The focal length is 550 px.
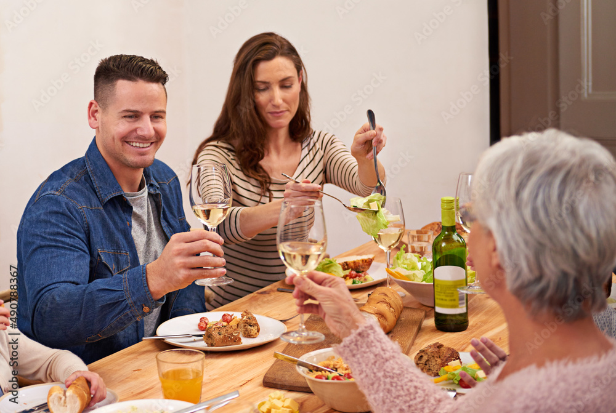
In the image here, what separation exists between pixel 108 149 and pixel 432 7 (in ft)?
8.32

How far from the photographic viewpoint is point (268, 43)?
2.25 meters

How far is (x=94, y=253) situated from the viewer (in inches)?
62.1

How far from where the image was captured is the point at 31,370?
126cm

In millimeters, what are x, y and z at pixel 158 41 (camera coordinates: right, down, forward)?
(-1041, -1151, 3828)

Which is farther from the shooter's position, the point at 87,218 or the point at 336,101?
the point at 336,101

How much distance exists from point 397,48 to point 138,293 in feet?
9.20

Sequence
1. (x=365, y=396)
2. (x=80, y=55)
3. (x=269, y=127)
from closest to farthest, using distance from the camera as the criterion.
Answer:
(x=365, y=396), (x=269, y=127), (x=80, y=55)

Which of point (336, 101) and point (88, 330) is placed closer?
point (88, 330)

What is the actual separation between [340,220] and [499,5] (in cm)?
173

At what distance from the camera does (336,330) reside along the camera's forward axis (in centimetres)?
92

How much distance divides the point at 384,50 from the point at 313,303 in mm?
2988

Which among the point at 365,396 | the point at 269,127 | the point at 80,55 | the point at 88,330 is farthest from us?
the point at 80,55

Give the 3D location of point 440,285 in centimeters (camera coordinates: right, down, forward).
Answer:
(33, 20, 135)

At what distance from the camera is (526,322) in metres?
0.76

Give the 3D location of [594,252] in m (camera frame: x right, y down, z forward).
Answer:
(0.36, 0.06, 0.69)

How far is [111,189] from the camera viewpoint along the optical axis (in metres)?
1.67

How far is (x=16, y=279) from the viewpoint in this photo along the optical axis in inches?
72.2

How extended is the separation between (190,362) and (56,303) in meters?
0.52

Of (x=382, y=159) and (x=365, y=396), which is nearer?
(x=365, y=396)

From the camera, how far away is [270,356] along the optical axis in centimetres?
129

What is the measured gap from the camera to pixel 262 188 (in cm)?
228

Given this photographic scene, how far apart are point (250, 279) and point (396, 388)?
148 centimetres
